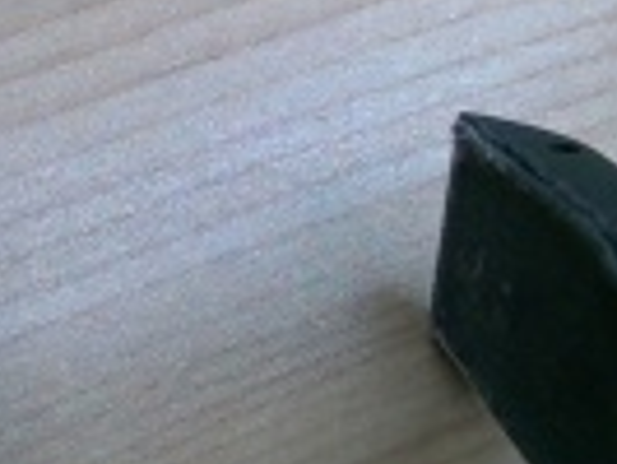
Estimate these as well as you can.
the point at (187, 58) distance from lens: 12 cm.
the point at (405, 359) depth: 11 cm.
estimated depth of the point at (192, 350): 11 cm.
